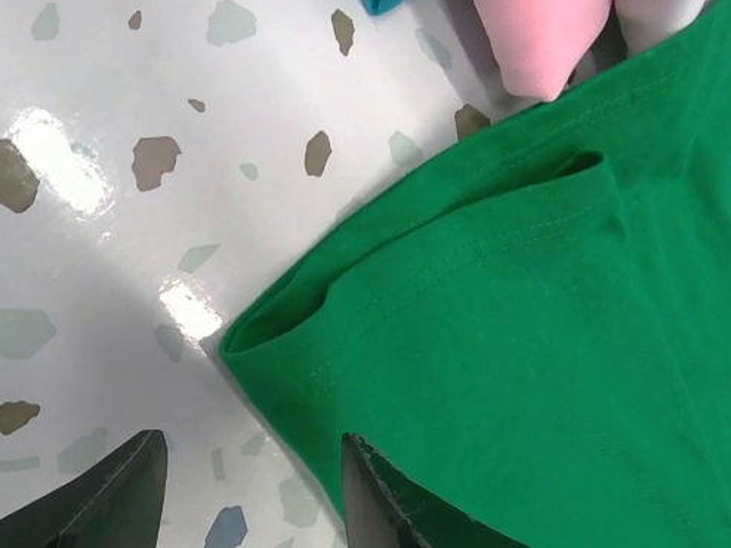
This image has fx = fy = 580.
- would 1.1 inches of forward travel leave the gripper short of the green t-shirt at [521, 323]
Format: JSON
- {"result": true}
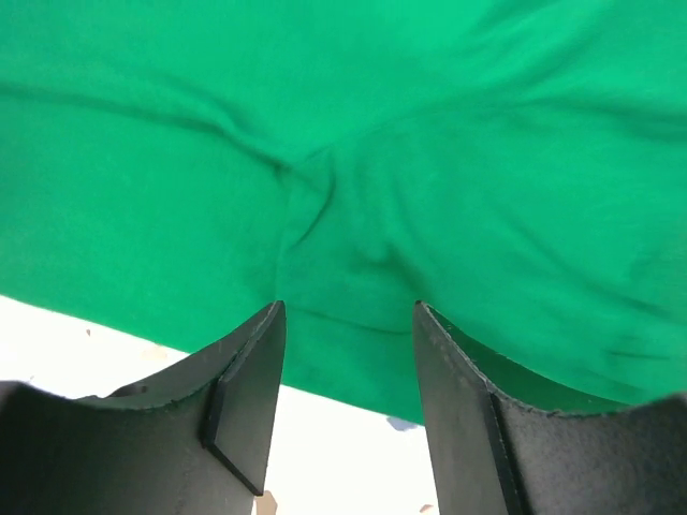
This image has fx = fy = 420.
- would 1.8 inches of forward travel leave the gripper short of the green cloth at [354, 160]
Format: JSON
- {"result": true}
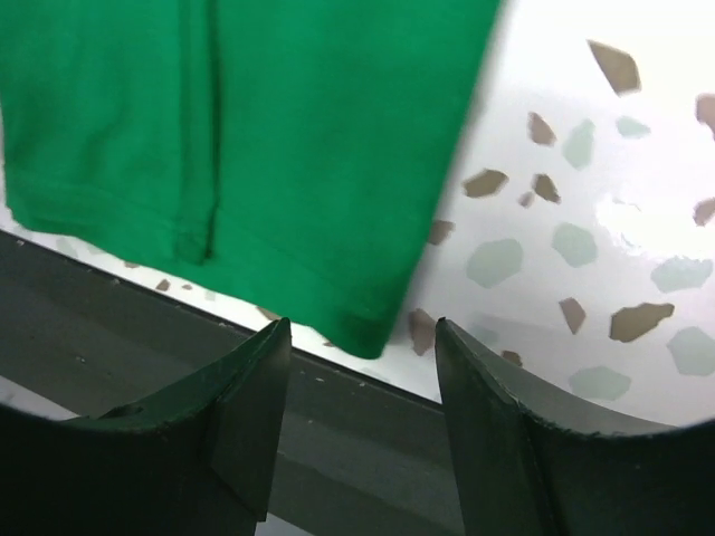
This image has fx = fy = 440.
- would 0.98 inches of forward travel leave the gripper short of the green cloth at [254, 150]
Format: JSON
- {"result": true}
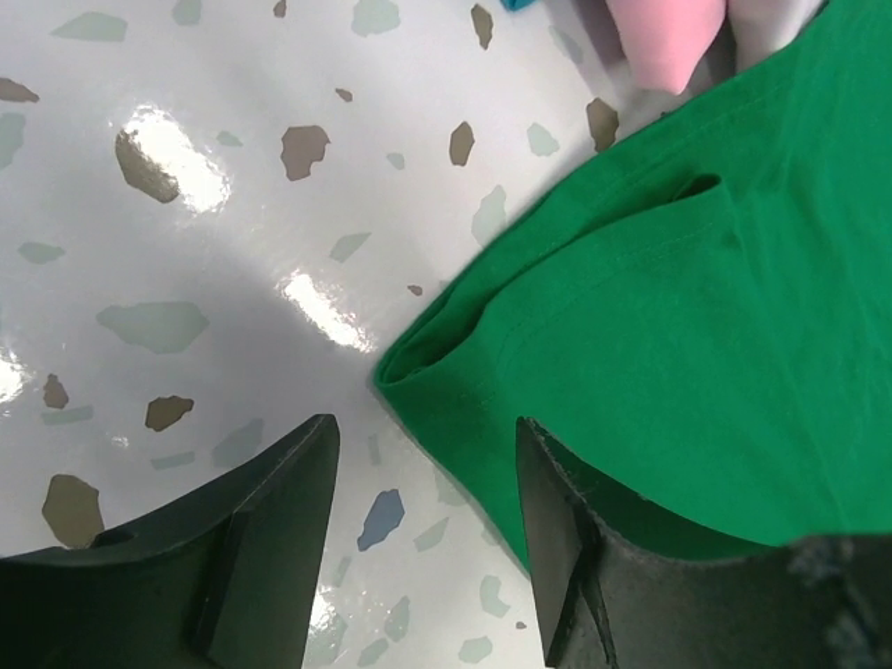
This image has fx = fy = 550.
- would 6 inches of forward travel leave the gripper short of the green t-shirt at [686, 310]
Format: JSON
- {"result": false}
